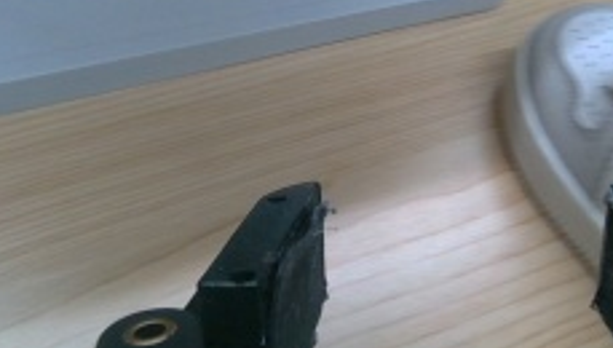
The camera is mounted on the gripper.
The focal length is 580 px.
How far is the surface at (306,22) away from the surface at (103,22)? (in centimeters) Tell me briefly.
Straight-line distance, the surface at (306,22) to the surface at (103,22): 6.8 cm.
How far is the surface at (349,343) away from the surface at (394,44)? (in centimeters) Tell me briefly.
Straight-line distance, the surface at (349,343) to the surface at (394,44): 12.2 cm.
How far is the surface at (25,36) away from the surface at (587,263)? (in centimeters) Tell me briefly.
Straight-line distance, the surface at (25,36) to the surface at (587,263): 19.7 cm.
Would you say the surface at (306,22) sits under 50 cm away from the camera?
yep
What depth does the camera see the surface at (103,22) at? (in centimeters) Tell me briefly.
From the lens, the surface at (103,22) is about 21.1 cm away.
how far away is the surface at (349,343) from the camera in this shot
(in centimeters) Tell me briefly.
Relative to the camera, the surface at (349,343) sits at a depth of 16.1 cm.
